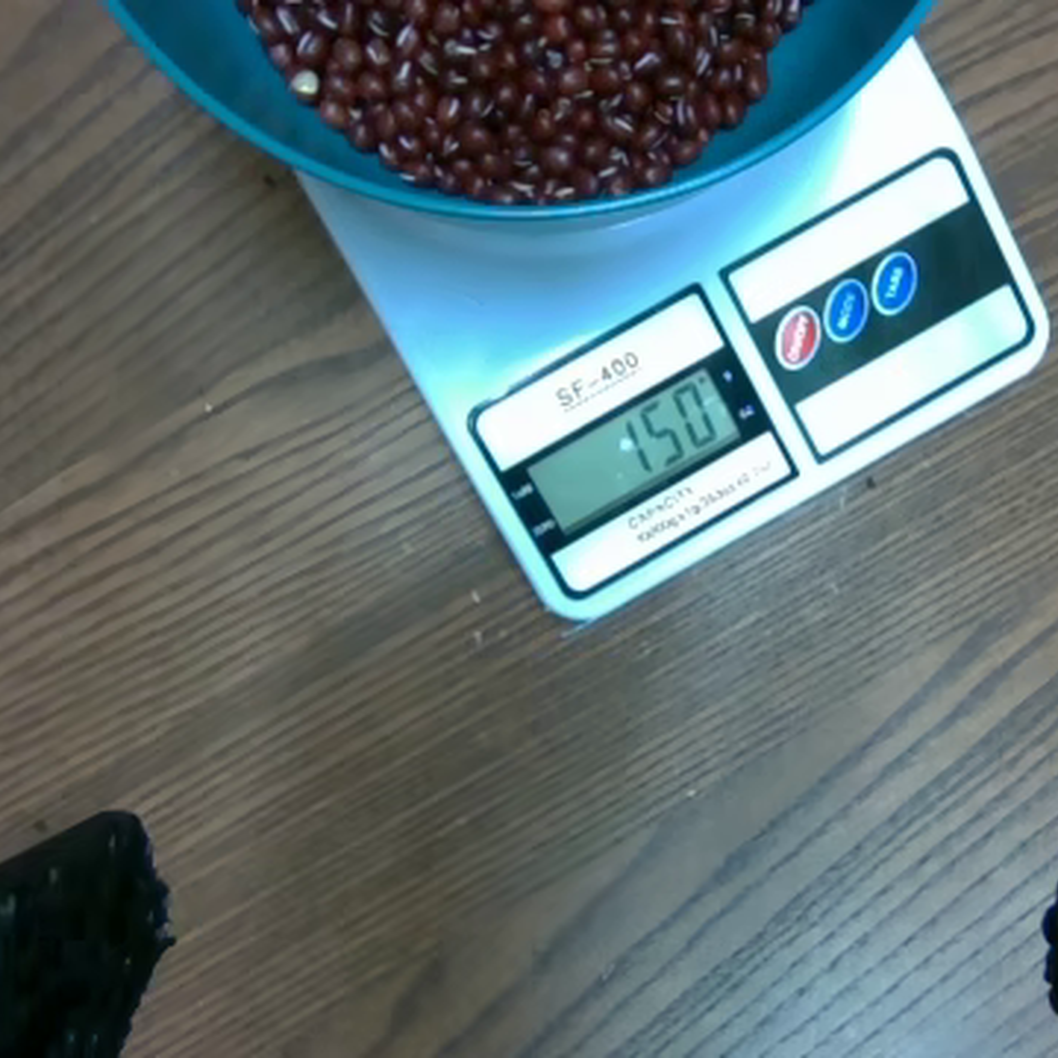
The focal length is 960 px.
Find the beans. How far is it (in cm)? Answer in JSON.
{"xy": [539, 60], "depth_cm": 20.1}
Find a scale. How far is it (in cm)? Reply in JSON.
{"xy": [921, 204], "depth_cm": 24.1}
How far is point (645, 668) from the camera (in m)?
0.26
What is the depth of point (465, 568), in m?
0.26
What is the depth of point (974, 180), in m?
0.24
